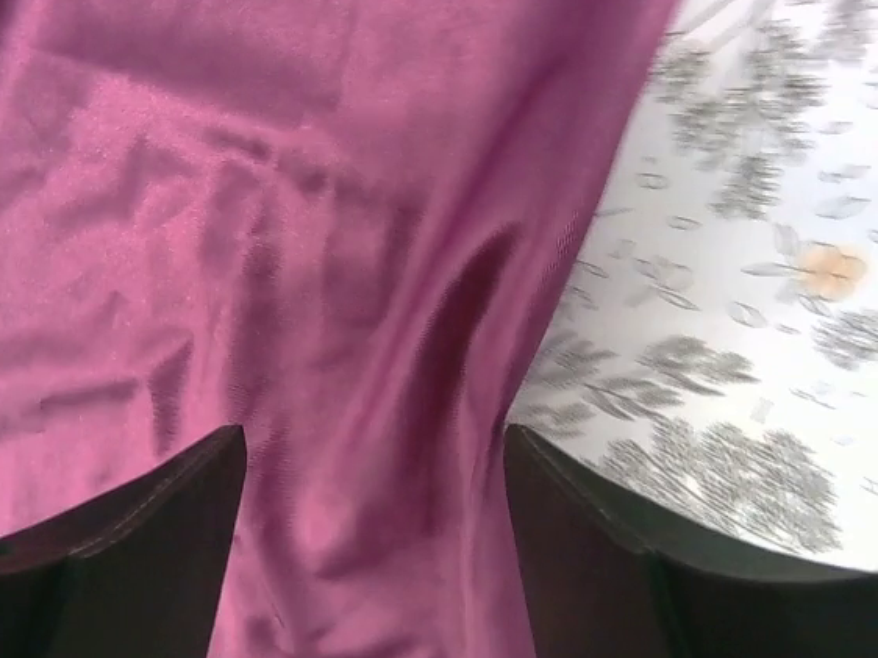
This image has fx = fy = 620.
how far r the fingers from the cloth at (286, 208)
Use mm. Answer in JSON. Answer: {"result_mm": 92}
